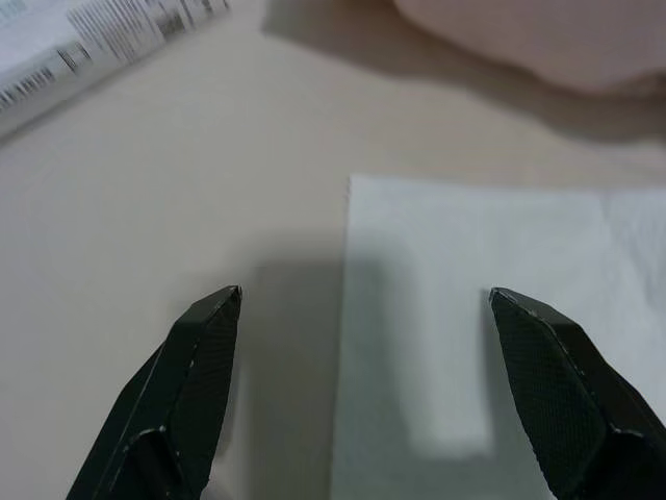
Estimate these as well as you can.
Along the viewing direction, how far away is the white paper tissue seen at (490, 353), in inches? about 4.6 in
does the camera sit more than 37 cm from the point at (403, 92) no
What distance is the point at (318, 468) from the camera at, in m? about 0.106 m
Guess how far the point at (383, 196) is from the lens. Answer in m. about 0.138 m
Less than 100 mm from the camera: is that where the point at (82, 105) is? no
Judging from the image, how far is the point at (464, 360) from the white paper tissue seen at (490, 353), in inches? about 0.3 in
